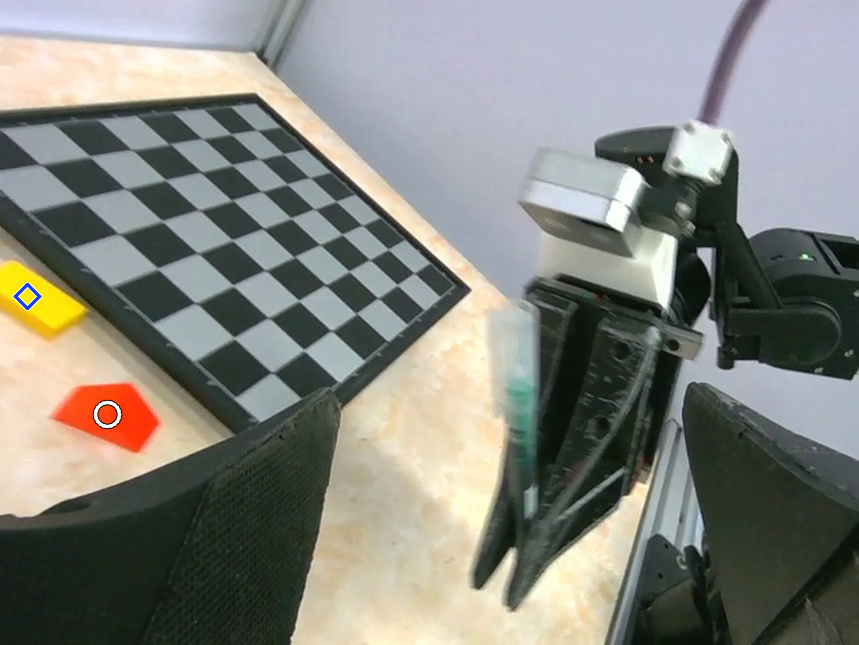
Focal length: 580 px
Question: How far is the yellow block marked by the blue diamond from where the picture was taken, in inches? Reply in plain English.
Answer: It's roughly 13.4 inches from the lens.

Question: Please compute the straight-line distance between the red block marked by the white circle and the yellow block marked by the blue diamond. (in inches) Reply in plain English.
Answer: I get 3.6 inches.

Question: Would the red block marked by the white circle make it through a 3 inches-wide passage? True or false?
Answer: True

